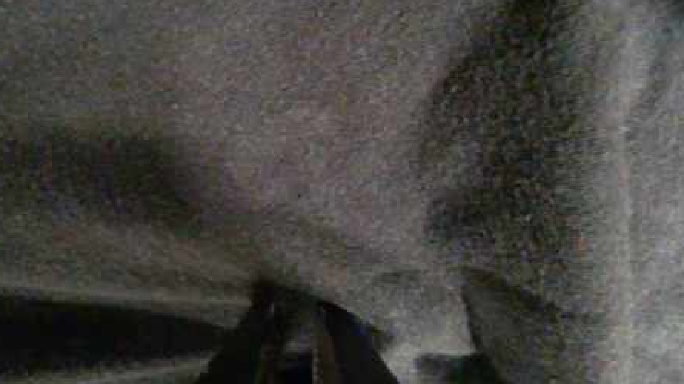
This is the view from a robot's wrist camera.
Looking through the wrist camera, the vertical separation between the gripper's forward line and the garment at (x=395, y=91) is 4.4 cm up.
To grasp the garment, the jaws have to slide right.
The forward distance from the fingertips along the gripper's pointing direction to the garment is 0.9 cm.
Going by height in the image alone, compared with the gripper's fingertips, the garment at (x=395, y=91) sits higher.
